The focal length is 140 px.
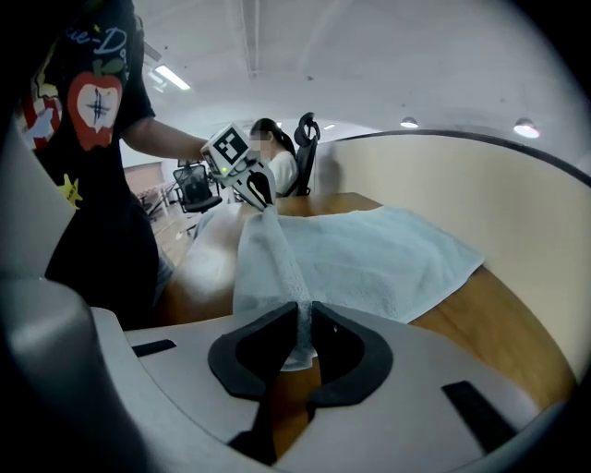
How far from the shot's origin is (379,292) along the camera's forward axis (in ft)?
0.461

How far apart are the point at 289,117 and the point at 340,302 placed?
4.241m

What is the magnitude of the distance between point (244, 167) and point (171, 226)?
295.4cm

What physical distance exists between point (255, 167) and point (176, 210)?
13.469ft

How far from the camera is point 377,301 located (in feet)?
0.441

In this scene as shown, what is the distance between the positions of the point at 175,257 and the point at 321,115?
14.089 ft

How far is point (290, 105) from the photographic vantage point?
2.716 m

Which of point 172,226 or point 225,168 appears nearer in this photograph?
point 225,168

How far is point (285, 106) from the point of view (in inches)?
107.21

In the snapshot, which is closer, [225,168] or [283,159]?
[225,168]

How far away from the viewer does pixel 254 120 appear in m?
2.907

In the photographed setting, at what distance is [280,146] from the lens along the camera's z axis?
0.729 m

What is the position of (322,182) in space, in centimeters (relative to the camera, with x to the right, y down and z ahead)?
(15.0, -37.9, 95.7)

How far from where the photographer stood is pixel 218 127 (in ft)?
9.248

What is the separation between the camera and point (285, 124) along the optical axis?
3.127 metres

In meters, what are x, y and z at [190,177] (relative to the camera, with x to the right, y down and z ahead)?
(-1.652, -0.857, 1.668)

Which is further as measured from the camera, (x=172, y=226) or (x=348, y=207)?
(x=172, y=226)

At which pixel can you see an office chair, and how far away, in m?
(304, 139), 0.663 m
